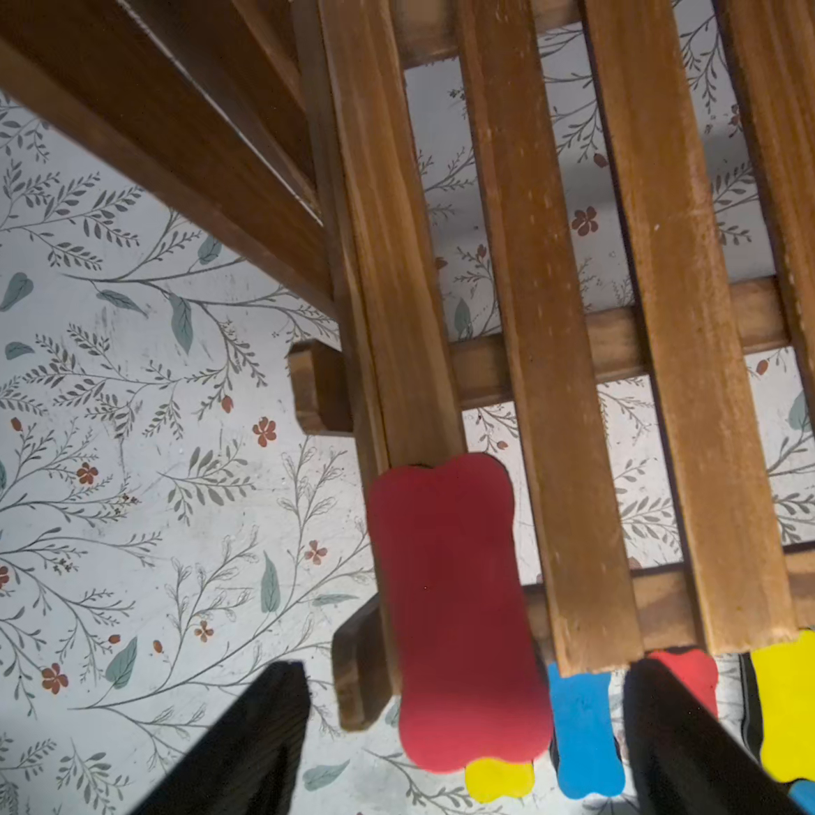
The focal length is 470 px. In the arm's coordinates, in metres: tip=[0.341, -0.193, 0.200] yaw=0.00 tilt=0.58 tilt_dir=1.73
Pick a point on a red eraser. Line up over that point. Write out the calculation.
Red eraser: at (474, 710)
Spot straight below the gripper: (464, 657)
Gap right in the image ≈ 0.003 m
Gap up in the image ≈ -0.011 m
Image right, in the arm's axes = (cos(yaw), sin(yaw)) = (cos(0.00), sin(0.00)) = (1.000, 0.000)
Image up, in the arm's axes = (-sin(yaw), cos(yaw)) = (0.000, 1.000)
Move = gap right × image right + gap up × image up = 0.003 × (1.000, 0.000) + (-0.011) × (0.000, 1.000) = (0.003, -0.011) m
Goal = tip + move = (0.341, -0.193) + (0.003, -0.011) = (0.344, -0.204) m
Distance to move = √(0.003² + (-0.011)²) = 0.011 m
Lined up to begin with (within 0.02 m)? 0.011 < 0.02, so yes
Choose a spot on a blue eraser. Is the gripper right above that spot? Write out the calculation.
Blue eraser: at (591, 772)
Spot straight below the gripper: (464, 657)
Gap right in the image ≈ 0.052 m
Gap up in the image ≈ -0.110 m
Image right, in the arm's axes = (cos(yaw), sin(yaw)) = (cos(0.00), sin(0.00)) = (1.000, 0.000)
Image up, in the arm's axes = (-sin(yaw), cos(yaw)) = (0.000, 1.000)
Move = gap right × image right + gap up × image up = 0.052 × (1.000, 0.000) + (-0.110) × (0.000, 1.000) = (0.052, -0.110) m
Goal = tip + move = (0.341, -0.193) + (0.052, -0.110) = (0.393, -0.303) m
Distance to move = √(0.052² + (-0.110)²) = 0.122 m
Lined up (within 0.02 m)? 0.122 ≥ 0.02, so no
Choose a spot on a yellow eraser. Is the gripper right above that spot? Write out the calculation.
Yellow eraser: at (800, 751)
Spot straight below the gripper: (464, 657)
Gap right in the image ≈ 0.156 m
Gap up in the image ≈ -0.094 m
Image right, in the arm's axes = (cos(yaw), sin(yaw)) = (cos(0.00), sin(0.00)) = (1.000, 0.000)
Image up, in the arm's axes = (-sin(yaw), cos(yaw)) = (0.000, 1.000)
Move = gap right × image right + gap up × image up = 0.156 × (1.000, 0.000) + (-0.094) × (0.000, 1.000) = (0.156, -0.094) m
Goal = tip + move = (0.341, -0.193) + (0.156, -0.094) = (0.497, -0.287) m
Distance to move = √(0.156² + (-0.094)²) = 0.182 m
Lined up (within 0.02 m)? 0.182 ≥ 0.02, so no
